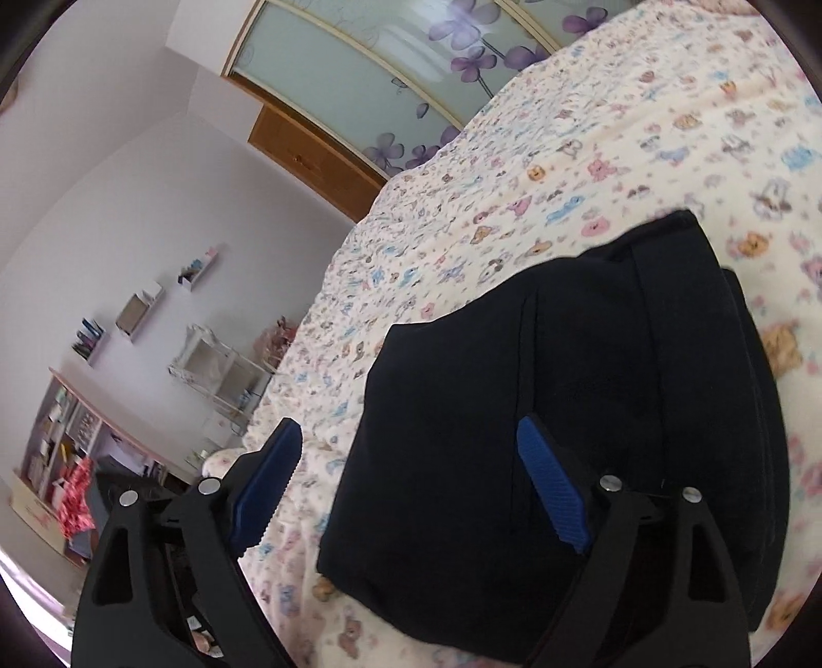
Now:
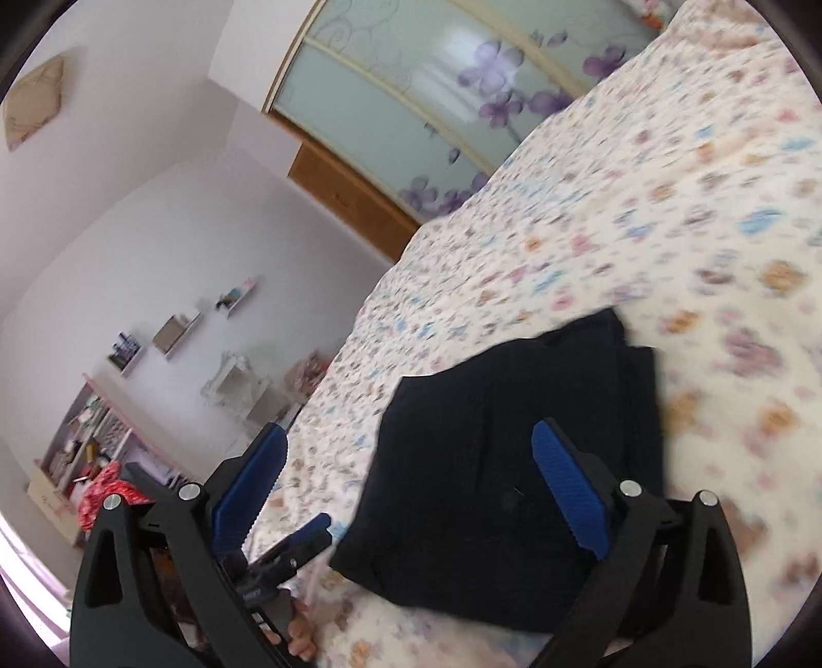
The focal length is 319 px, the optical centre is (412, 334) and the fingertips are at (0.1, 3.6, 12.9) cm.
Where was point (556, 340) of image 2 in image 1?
[619, 254]
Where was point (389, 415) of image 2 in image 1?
[376, 374]
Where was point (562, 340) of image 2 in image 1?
[628, 254]
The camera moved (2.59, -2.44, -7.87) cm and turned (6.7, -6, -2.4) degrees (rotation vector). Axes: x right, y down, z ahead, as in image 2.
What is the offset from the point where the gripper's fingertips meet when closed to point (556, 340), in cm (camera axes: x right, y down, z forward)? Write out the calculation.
Match in image 1: (619, 254)
Lens distortion: too large to triangulate
Depth by eye ~ 22.7 cm
Right of the camera ~ 11.0 cm
Down from the camera ~ 0.5 cm
Offset = (right, down, depth) - fingertips = (11.0, 0.5, 22.7) - (0.1, 3.6, 12.9) = (10.9, -3.1, 9.8) cm
Between the fingers? no
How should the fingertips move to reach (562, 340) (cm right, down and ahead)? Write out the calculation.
Match in image 1: (628, 254)
Lens distortion: too large to triangulate
Depth by eye ~ 22.2 cm
Right of the camera ~ 11.3 cm
Down from the camera ~ 0.5 cm
Offset = (right, down, depth) - fingertips = (11.3, 0.5, 22.2) - (0.1, 3.6, 12.9) = (11.2, -3.1, 9.3) cm
Between the fingers? no
